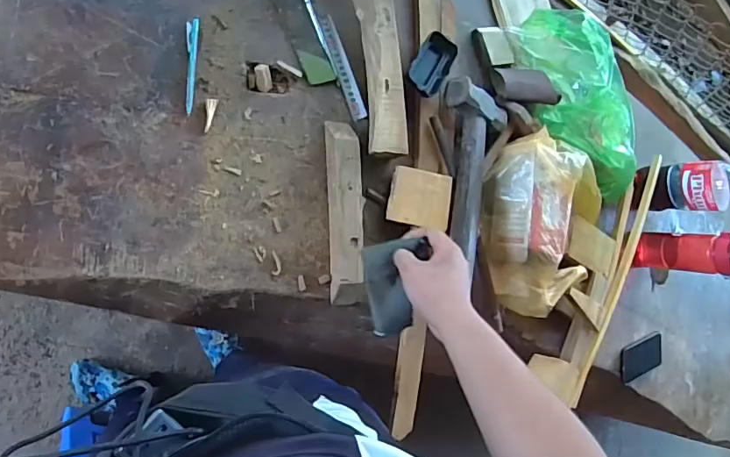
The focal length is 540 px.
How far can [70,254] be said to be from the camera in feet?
1.877

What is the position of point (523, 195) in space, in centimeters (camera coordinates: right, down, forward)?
(23.6, -5.7, 77.9)

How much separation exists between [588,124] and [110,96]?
29.79 inches

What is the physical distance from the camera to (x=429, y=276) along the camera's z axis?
56.8cm

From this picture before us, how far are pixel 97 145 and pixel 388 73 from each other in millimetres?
393

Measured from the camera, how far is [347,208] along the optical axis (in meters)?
0.711

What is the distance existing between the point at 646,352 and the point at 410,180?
72.9 centimetres

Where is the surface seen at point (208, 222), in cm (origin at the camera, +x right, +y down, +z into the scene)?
(-19.3, -1.0, 65.5)

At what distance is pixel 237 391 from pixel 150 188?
303 mm

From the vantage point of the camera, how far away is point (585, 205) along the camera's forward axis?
2.967ft

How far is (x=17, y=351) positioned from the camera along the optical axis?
3.687 feet

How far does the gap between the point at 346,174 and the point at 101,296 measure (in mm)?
352

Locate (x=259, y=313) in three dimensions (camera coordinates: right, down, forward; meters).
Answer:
(-0.144, 0.116, 0.720)

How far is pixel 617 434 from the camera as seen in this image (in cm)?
206.1

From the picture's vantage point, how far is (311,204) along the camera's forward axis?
71.6 cm

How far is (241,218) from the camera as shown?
26.55 inches

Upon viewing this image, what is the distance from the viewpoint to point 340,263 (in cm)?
70.9

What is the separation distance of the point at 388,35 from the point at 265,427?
0.562 metres
